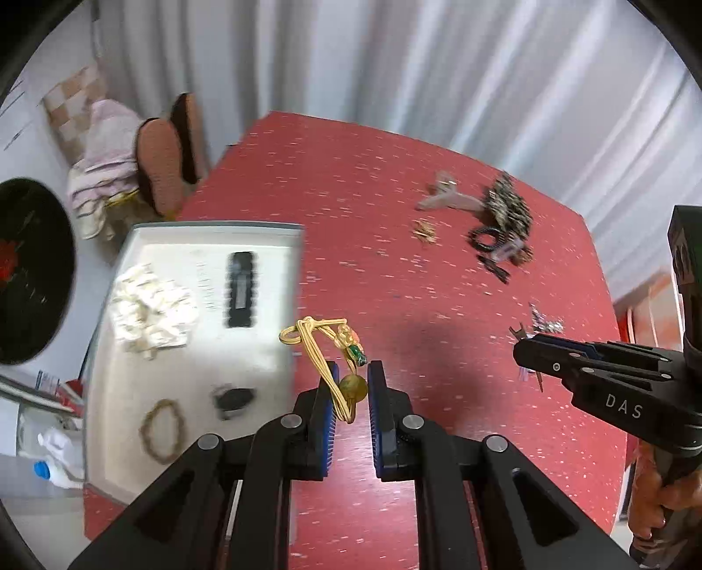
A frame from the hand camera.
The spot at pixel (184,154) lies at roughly 48.0 centimeters from the camera.
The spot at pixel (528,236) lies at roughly 36.4 centimeters from the camera.
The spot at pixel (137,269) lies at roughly 19.8 centimeters from the camera.
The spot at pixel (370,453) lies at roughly 21.2 centimeters from the camera.
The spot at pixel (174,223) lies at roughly 24.4 centimeters from the camera.
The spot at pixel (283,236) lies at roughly 27.4 centimeters from the camera.
